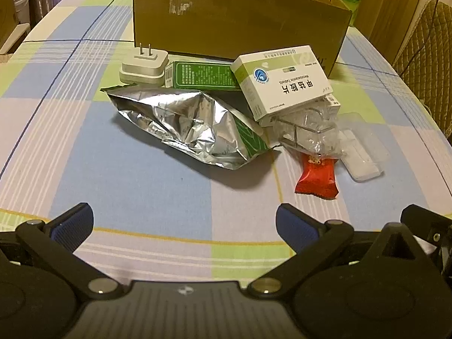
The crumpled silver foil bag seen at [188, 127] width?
Approx. 6.4 cm

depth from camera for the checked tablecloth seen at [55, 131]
Approx. 30.1 cm

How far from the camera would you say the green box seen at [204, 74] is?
Approx. 30.7 cm

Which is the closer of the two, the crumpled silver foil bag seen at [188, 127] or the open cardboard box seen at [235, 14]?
The crumpled silver foil bag

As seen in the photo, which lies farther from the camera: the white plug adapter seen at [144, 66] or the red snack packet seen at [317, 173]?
The white plug adapter

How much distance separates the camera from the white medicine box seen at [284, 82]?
Approx. 29.6 cm

